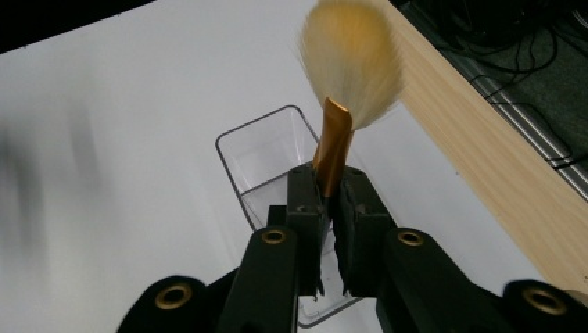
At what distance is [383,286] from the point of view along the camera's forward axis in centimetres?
7.2

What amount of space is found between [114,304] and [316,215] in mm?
265

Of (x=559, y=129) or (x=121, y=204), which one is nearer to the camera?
(x=121, y=204)

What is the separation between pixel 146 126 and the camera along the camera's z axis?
336 millimetres

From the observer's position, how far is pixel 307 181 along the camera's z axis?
9.3 cm

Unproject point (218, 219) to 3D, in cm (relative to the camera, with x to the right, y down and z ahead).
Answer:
(-7.1, 5.0, 28.4)

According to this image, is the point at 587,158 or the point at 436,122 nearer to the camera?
the point at 436,122

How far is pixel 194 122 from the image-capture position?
0.334 metres

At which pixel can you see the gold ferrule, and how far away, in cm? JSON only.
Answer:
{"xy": [333, 149], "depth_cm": 8.5}

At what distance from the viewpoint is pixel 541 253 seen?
28.3cm

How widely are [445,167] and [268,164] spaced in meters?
0.193

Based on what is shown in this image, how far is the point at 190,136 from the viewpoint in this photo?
1.073 ft

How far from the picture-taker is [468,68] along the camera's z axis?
1354mm

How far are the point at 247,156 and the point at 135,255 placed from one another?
16.3 centimetres

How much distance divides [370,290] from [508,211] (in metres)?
0.298

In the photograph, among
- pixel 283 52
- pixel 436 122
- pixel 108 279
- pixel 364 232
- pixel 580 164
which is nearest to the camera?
pixel 364 232

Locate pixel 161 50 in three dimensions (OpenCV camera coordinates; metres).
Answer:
(-0.170, -0.149, 0.384)

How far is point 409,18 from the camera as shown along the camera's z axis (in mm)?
1451
